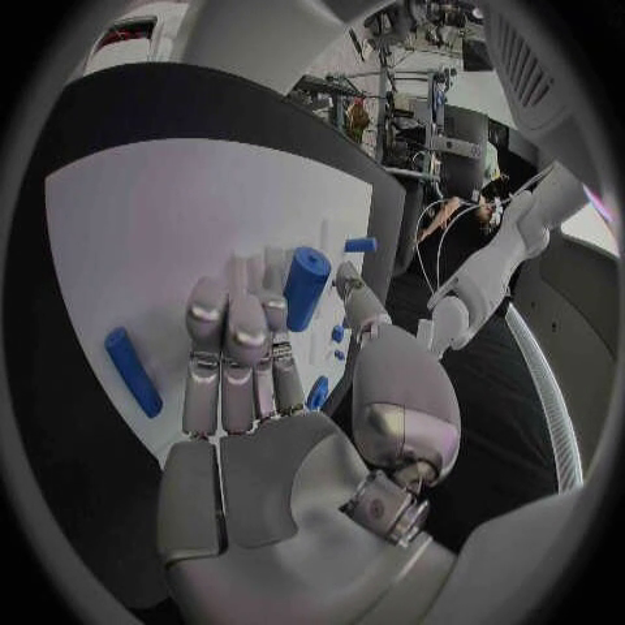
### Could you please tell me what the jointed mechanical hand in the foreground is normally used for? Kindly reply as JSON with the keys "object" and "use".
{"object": "robotic hand", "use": "grasping and manipulating objects"}

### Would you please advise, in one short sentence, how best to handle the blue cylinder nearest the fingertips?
Please grip it gently but firmly around its curved side so that it doesn't slip or roll away.

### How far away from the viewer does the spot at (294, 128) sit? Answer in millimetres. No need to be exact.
124

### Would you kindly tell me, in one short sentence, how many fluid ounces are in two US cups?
There are 16 US fluid ounces in two US cups.

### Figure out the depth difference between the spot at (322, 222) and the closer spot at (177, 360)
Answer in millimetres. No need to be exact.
85

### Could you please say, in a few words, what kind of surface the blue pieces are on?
A white tabletop with dark edges.

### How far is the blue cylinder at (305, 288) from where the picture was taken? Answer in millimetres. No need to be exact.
150

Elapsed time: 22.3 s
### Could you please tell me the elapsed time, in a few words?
22.3 seconds.

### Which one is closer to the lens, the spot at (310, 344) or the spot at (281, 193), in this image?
spot at (281, 193)

